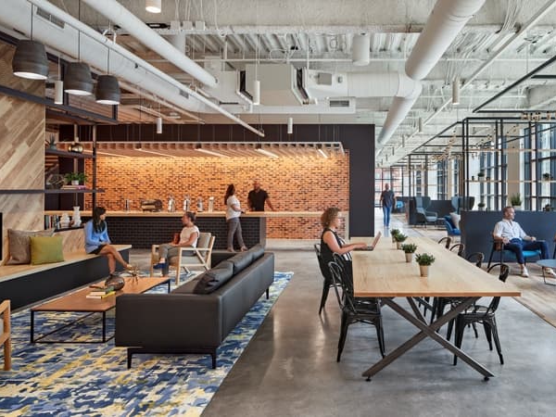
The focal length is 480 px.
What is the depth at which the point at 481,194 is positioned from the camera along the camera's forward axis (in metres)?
19.9

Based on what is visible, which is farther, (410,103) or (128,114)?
(128,114)

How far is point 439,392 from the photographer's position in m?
3.54

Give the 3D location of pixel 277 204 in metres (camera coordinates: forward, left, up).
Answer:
(15.04, 0.01, 0.13)

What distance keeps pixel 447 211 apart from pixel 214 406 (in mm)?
19175

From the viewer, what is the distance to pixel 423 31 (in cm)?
518

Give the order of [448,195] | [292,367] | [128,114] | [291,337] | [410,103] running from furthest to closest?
[448,195], [128,114], [410,103], [291,337], [292,367]

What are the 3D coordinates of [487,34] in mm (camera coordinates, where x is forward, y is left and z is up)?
(7783, -3461, 2864)

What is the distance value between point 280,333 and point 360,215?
925cm

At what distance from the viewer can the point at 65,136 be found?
1450cm

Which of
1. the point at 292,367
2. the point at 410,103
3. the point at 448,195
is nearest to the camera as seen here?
the point at 292,367

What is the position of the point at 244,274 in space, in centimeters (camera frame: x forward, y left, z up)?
(514, 36, -71)

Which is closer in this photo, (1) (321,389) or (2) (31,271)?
(1) (321,389)

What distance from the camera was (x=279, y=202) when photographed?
14991 mm

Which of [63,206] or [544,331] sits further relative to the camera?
[63,206]

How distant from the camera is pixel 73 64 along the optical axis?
4884 millimetres

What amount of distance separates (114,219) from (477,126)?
45.9 feet

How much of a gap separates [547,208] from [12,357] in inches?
396

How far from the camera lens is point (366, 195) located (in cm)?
1394

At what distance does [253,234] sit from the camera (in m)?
12.2

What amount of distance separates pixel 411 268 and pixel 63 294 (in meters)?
5.11

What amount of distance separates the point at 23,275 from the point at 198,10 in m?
3.99

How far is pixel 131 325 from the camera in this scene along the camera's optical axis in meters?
4.06
